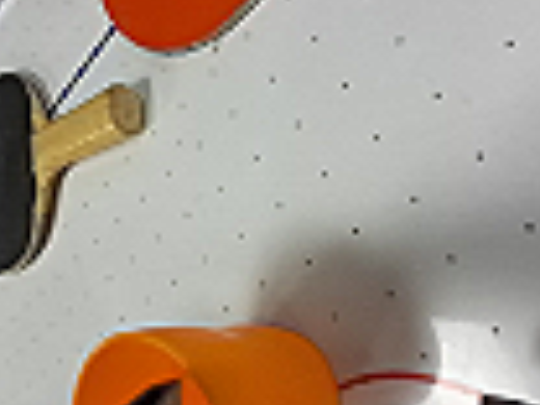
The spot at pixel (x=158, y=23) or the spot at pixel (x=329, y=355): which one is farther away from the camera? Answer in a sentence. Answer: In terms of distance to the camera, between the spot at pixel (x=158, y=23) and the spot at pixel (x=329, y=355) the larger belongs to the spot at pixel (x=158, y=23).
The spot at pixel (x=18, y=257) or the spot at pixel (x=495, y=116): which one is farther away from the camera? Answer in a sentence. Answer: In terms of distance to the camera, between the spot at pixel (x=18, y=257) and the spot at pixel (x=495, y=116) the larger belongs to the spot at pixel (x=18, y=257).
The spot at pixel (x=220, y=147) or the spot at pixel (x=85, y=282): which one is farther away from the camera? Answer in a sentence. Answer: In terms of distance to the camera, between the spot at pixel (x=220, y=147) and the spot at pixel (x=85, y=282) the larger belongs to the spot at pixel (x=85, y=282).
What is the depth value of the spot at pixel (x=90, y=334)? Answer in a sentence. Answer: The spot at pixel (x=90, y=334) has a depth from the camera of 288 millimetres.
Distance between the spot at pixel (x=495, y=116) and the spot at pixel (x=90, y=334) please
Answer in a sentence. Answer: As the crow flies, the spot at pixel (x=495, y=116) to the spot at pixel (x=90, y=334) is 253 millimetres.
